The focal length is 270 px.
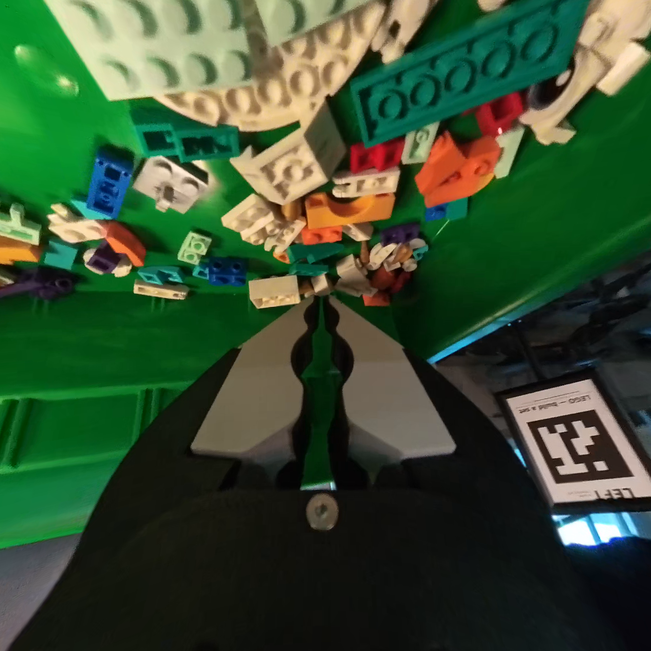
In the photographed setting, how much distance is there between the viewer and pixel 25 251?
99mm

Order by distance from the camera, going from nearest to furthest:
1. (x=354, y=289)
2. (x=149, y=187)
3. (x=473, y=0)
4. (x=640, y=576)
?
(x=473, y=0) → (x=149, y=187) → (x=354, y=289) → (x=640, y=576)

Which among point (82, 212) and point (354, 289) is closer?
point (82, 212)

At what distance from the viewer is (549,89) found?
7.3 centimetres

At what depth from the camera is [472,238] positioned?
11.7cm

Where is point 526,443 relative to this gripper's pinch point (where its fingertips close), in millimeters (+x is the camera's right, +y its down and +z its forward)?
(547, 335, 590)

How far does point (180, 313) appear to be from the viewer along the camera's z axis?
145mm

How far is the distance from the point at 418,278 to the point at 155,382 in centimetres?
14.4

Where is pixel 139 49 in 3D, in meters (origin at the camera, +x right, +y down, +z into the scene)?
(-0.038, -0.056, 0.055)

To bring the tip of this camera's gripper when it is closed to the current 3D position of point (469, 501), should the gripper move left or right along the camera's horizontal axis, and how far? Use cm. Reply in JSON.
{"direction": "right", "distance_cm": 2.9}

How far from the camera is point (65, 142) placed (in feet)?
0.25

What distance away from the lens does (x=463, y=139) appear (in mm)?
92

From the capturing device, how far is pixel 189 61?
5.7 centimetres

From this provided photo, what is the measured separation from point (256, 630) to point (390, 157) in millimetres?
118

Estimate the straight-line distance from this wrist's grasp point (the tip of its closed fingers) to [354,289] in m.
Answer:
0.02

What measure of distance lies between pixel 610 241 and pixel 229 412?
0.373ft

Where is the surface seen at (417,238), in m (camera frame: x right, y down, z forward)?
(0.045, -0.042, 0.132)

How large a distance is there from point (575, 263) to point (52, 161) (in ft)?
0.52

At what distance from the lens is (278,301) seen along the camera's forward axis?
0.14m

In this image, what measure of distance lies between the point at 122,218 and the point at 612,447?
0.98 meters

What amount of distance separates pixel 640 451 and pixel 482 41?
93.6 centimetres

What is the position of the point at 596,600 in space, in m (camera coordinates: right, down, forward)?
(0.179, 0.182, 0.181)

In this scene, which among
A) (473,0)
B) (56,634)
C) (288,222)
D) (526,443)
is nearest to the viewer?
(56,634)

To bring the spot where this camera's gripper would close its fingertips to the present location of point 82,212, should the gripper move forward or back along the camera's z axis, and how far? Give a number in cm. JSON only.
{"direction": "back", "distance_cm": 6.0}

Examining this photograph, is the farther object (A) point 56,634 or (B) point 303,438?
(B) point 303,438

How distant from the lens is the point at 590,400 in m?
0.68

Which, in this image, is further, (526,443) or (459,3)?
(526,443)
